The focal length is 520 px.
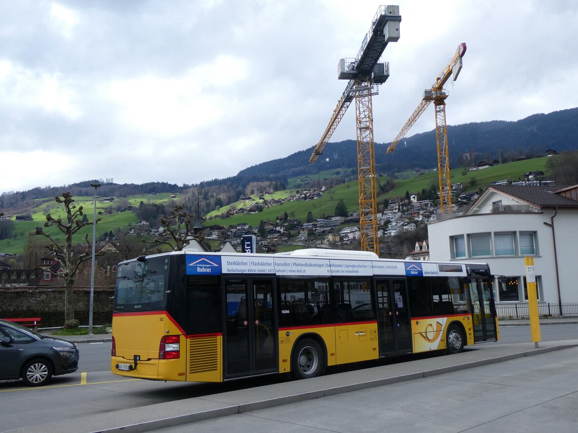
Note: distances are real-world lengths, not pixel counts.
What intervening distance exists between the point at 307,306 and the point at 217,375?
296 cm

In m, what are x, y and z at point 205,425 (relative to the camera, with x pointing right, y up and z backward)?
(-1.29, -3.23, -8.05)

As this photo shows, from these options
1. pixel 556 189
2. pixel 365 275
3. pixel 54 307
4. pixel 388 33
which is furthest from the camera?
pixel 388 33

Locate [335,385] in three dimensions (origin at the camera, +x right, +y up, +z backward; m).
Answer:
(0.95, -3.46, -10.73)

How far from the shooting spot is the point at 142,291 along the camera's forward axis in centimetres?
1095

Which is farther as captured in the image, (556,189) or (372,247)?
(372,247)

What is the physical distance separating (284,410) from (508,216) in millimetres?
32857

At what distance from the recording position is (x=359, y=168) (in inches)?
2653

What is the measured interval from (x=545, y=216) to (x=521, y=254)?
3499 mm

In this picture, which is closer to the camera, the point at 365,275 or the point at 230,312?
the point at 230,312

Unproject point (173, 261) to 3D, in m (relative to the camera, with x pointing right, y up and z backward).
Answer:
(-2.32, -0.91, -10.51)

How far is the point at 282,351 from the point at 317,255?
9.35 ft

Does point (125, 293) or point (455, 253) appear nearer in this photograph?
point (125, 293)

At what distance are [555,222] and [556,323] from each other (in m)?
9.37

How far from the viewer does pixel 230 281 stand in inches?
437

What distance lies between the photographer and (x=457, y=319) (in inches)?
653

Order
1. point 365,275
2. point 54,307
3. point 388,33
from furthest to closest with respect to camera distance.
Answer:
point 388,33 → point 54,307 → point 365,275

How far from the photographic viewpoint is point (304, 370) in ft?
40.5

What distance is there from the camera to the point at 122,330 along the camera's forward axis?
11.2 meters

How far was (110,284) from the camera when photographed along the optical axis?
49.4m

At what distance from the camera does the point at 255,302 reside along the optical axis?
11484 millimetres

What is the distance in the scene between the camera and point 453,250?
39.5m

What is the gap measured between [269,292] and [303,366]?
6.76ft
